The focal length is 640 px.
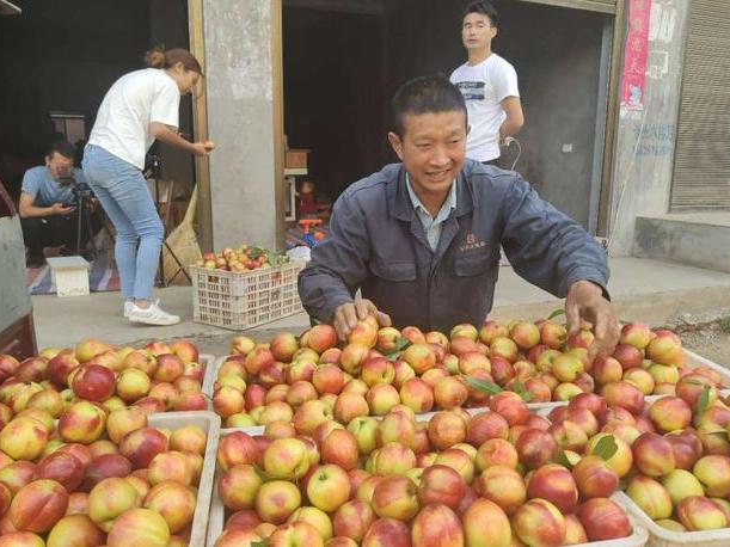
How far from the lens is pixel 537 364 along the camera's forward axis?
202 centimetres

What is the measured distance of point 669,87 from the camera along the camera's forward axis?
24.6ft

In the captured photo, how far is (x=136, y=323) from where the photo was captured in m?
4.72

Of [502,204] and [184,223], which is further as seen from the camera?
[184,223]

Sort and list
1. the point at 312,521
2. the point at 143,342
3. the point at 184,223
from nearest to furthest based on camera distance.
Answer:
the point at 312,521
the point at 143,342
the point at 184,223

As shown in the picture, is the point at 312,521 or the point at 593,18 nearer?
the point at 312,521

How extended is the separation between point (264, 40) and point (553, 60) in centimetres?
429

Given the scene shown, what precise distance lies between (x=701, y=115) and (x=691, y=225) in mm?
1552

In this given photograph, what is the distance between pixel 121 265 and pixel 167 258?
1258 mm

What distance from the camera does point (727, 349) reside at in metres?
5.77

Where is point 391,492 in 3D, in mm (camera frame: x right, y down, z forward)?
(51, 424, 1232)

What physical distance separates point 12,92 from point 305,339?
46.2ft

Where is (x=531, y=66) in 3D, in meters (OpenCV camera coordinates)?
(2.24, -2.79, 8.59)

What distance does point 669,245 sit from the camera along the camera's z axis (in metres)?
7.56

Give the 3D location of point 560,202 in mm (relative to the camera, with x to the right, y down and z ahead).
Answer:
(2534, -920, 8250)

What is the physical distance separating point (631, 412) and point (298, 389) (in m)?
0.90

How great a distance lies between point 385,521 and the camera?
46.7 inches

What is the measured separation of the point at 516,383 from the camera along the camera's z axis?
179 cm

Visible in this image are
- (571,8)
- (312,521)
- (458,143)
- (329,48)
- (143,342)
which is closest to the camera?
(312,521)

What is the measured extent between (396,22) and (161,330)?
25.5 feet

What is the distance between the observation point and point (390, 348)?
2.00m

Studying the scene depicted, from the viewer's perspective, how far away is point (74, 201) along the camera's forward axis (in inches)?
271

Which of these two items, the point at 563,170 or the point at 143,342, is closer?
the point at 143,342
